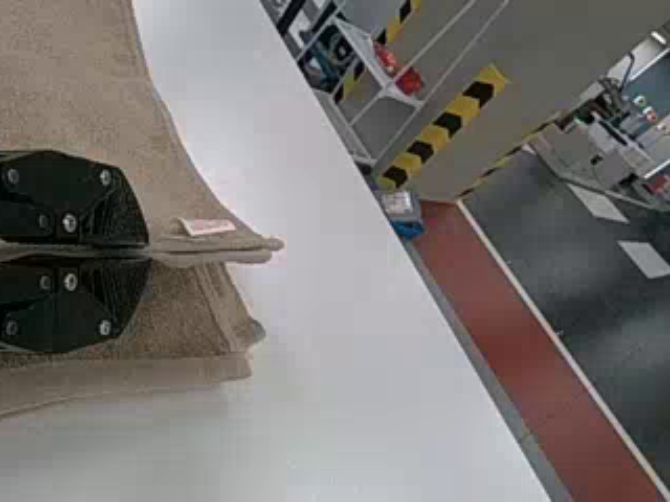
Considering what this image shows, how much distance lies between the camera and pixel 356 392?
316mm

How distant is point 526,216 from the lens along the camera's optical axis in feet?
13.480

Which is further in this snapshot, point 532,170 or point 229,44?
point 532,170

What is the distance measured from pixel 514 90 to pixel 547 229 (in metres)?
2.392

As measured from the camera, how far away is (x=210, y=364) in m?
0.248

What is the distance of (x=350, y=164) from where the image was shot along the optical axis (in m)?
0.531

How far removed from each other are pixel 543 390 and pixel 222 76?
2.327 metres

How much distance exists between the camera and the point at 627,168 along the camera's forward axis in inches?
299.50

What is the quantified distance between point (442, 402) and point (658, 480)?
2.891 meters

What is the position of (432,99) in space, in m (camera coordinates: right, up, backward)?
(0.468, 0.740, -2.244)

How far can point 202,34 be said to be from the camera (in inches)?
20.00

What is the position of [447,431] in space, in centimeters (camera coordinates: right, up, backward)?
(8.3, -13.7, -34.9)

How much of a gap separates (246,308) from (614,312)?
14.555 ft

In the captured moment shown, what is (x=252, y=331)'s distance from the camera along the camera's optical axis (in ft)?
0.912

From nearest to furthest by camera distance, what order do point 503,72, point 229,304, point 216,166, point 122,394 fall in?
point 122,394, point 229,304, point 216,166, point 503,72

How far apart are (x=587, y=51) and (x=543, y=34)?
16.03 inches

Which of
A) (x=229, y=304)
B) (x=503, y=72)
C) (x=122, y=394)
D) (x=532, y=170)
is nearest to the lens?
(x=122, y=394)

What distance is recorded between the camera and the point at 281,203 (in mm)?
398

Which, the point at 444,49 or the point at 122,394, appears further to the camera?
the point at 444,49

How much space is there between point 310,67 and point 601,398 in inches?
103.80

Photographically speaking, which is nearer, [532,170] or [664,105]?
[532,170]

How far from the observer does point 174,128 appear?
1.149ft

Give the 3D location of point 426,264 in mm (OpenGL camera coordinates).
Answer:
(453, -68, -2339)
